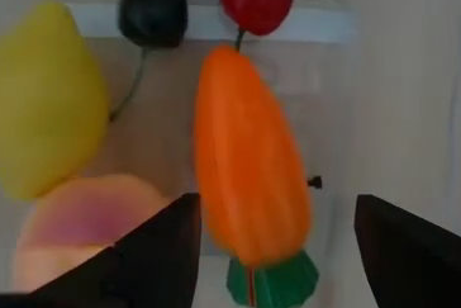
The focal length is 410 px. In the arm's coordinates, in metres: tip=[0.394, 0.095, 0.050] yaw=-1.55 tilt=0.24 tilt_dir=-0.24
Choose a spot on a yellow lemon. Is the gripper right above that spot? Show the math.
Yellow lemon: pixel (31, 98)
Spot straight below the gripper: (274, 206)
Gap right in the image ≈ -0.067 m
Gap up in the image ≈ 0.031 m
Image right, in the arm's axes = (cos(yaw), sin(yaw)) = (cos(-1.55), sin(-1.55)) = (0.021, -1.000)
Image up, in the arm's axes = (-sin(yaw), cos(yaw)) = (1.000, 0.021)
Move = gap right * image right + gap up * image up = -0.067 * (0.021, -1.000) + 0.031 * (1.000, 0.021) = (0.030, 0.068) m
Target = tip + move = (0.394, 0.095) + (0.030, 0.068) = (0.424, 0.163) m
Length of the move = sqrt(0.030^2 + 0.068^2) = 0.074 m
Lined up (within 0.02 m)? 0.074 >= 0.02, so no
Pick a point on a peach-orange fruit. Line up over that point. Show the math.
Peach-orange fruit: pixel (81, 224)
Spot straight below the gripper: (274, 206)
Gap right in the image ≈ -0.057 m
Gap up in the image ≈ -0.005 m
Image right, in the arm's axes = (cos(yaw), sin(yaw)) = (cos(-1.55), sin(-1.55)) = (0.021, -1.000)
Image up, in the arm's axes = (-sin(yaw), cos(yaw)) = (1.000, 0.021)
Move = gap right * image right + gap up * image up = -0.057 * (0.021, -1.000) + (-0.005) * (1.000, 0.021) = (-0.006, 0.057) m
Target = tip + move = (0.394, 0.095) + (-0.006, 0.057) = (0.388, 0.152) m
Length of the move = sqrt((-0.006)^2 + 0.057^2) = 0.057 m
Already lined up (within 0.02 m)? 0.057 >= 0.02, so no
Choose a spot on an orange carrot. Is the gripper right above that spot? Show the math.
Orange carrot: pixel (247, 148)
Spot straight below the gripper: (274, 206)
Gap right in the image ≈ -0.009 m
Gap up in the image ≈ 0.017 m
Image right, in the arm's axes = (cos(yaw), sin(yaw)) = (cos(-1.55), sin(-1.55)) = (0.021, -1.000)
Image up, in the arm's axes = (-sin(yaw), cos(yaw)) = (1.000, 0.021)
Move = gap right * image right + gap up * image up = -0.009 * (0.021, -1.000) + 0.017 * (1.000, 0.021) = (0.017, 0.009) m
Target = tip + move = (0.394, 0.095) + (0.017, 0.009) = (0.411, 0.104) m
Length of the move = sqrt(0.017^2 + 0.009^2) = 0.019 m
Lined up (within 0.02 m)? 0.019 < 0.02, so yes
